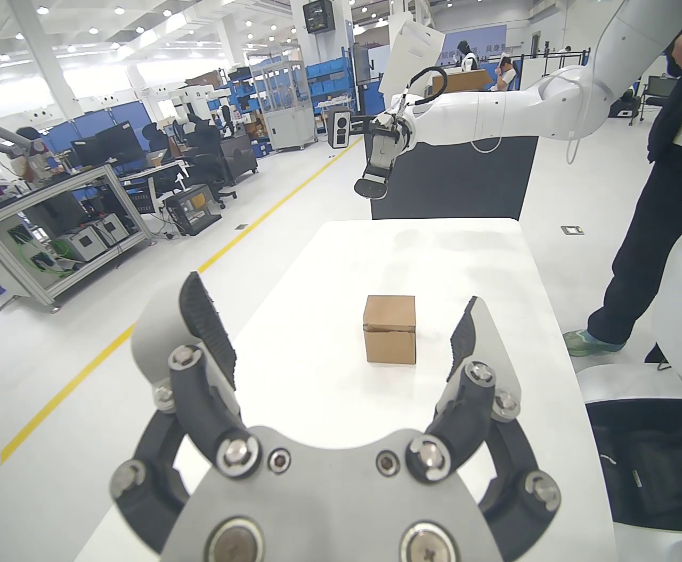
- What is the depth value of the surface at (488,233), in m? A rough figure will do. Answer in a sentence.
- The surface at (488,233) appears at a camera distance of 0.67 meters.
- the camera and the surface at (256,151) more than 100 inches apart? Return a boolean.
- true
